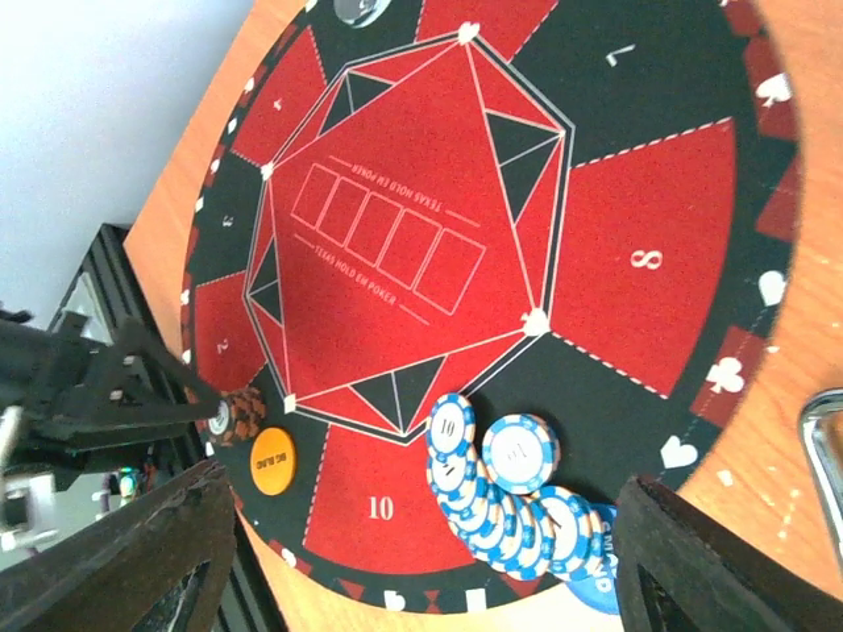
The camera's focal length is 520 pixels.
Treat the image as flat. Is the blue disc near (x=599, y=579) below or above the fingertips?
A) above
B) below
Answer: B
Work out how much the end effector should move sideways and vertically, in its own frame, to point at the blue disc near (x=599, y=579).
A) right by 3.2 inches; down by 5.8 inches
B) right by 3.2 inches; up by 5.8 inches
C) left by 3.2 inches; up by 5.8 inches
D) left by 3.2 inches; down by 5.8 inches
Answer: A
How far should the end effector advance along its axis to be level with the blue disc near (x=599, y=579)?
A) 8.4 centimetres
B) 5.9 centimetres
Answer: A
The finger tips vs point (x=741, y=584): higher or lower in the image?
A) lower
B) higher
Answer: B
